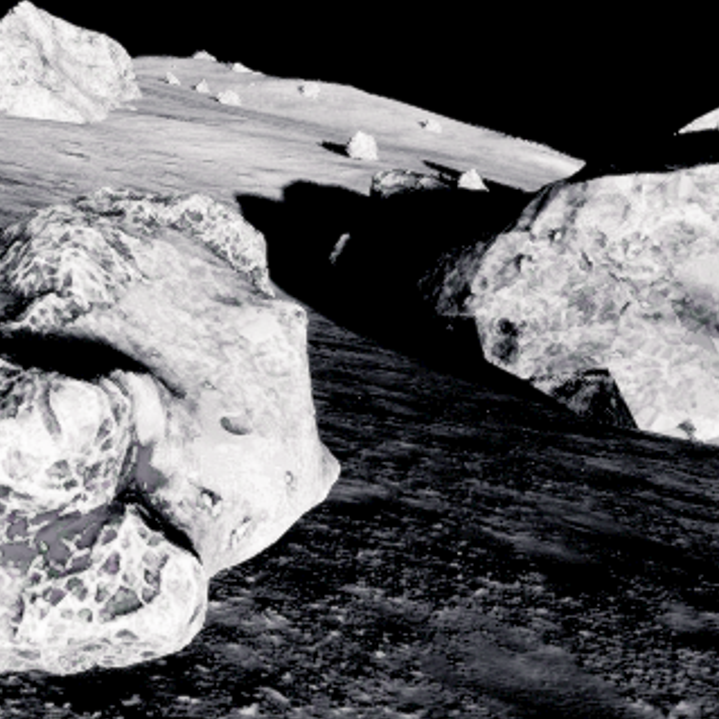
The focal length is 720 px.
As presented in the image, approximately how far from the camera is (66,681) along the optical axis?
13.5 ft

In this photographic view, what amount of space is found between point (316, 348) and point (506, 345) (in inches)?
171

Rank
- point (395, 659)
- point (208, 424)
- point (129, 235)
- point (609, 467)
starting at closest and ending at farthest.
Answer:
point (208, 424)
point (395, 659)
point (129, 235)
point (609, 467)

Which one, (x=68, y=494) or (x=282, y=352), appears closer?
(x=68, y=494)

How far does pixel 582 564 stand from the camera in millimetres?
8417

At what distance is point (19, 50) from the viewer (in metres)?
43.2

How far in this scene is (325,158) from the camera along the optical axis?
46.8 metres

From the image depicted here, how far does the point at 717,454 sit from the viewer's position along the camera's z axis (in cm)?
1548

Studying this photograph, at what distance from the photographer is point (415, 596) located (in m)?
6.59

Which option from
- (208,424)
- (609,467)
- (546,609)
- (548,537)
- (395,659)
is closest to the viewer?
(208,424)

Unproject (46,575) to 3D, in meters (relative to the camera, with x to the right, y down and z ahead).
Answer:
(-1.68, 1.15, 3.71)

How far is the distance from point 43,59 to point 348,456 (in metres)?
47.9

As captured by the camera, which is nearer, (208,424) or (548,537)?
(208,424)

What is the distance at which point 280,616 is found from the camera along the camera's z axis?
556cm

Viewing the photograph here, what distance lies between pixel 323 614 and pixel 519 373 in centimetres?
960

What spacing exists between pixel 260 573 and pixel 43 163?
32391 millimetres

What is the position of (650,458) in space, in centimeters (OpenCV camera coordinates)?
(483, 162, 1397)

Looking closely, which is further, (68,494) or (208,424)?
(208,424)

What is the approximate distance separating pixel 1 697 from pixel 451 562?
4620 millimetres

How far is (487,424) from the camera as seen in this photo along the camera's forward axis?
1367 cm

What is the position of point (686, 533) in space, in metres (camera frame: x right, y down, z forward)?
(4.00, 2.14, 10.47)

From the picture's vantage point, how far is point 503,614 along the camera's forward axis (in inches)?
268

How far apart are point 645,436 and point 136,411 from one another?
13.4 meters
